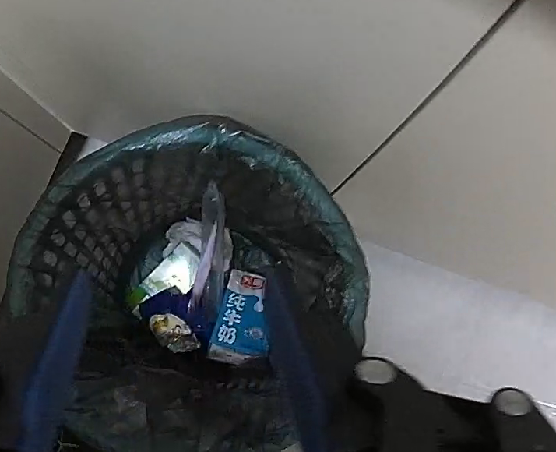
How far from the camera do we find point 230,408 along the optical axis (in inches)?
15.44

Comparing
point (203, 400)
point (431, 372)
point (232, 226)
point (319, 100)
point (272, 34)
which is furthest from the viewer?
point (431, 372)

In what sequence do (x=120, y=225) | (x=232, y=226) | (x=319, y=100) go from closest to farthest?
(x=319, y=100) < (x=120, y=225) < (x=232, y=226)

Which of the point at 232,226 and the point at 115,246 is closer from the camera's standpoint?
the point at 115,246

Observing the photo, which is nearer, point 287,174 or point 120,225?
point 287,174

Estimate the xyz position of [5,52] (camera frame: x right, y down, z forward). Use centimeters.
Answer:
(-28.2, -17.8, 41.8)

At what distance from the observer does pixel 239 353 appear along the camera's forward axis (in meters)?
0.511

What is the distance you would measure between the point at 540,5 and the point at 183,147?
0.285 m

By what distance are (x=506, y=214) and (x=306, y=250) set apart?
177 millimetres

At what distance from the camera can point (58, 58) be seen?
15.18 inches

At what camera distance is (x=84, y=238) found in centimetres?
41.1

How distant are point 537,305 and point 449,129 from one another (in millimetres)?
766

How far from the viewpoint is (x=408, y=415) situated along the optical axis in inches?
2.90

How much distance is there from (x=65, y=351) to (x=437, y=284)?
0.842 m

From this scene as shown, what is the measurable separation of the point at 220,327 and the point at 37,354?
0.449 m

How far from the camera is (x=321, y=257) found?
389mm

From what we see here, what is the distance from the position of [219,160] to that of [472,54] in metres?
0.238

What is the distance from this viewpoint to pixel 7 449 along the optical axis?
62 mm

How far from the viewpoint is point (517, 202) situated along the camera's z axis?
0.339 metres

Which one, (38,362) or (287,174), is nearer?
(38,362)

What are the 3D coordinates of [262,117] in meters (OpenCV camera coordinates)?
(-0.011, -0.083, 0.362)

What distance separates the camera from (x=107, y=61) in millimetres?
353

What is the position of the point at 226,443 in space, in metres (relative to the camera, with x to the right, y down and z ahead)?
(-0.032, 0.170, 0.347)
